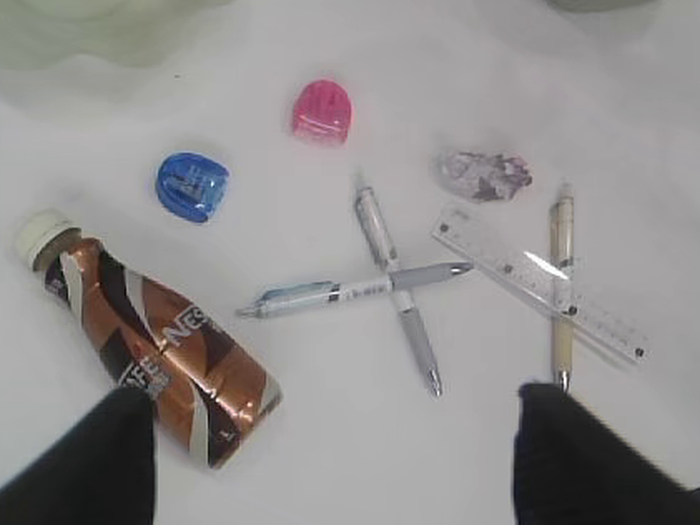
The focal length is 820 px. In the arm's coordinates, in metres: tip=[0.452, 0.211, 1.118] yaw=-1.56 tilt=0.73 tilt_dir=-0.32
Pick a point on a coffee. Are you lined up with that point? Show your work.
Coffee: pixel (155, 348)
Spot straight below the gripper: (141, 476)
Error right in the picture ≈ -0.002 m
Error up in the picture ≈ 0.061 m
Picture right, in the arm's axes = (cos(yaw), sin(yaw)) = (cos(-1.56), sin(-1.56)) = (0.011, -1.000)
Picture up, in the arm's axes = (-sin(yaw), cos(yaw)) = (1.000, 0.011)
Move = error right * picture right + error up * picture up = -0.002 * (0.011, -1.000) + 0.061 * (1.000, 0.011) = (0.061, 0.003) m
Goal = tip + move = (0.452, 0.211) + (0.061, 0.003) = (0.513, 0.214) m
Length of the move = sqrt(0.061^2 + 0.003^2) = 0.061 m
Lined up (within 0.02 m)? 0.061 >= 0.02, so no
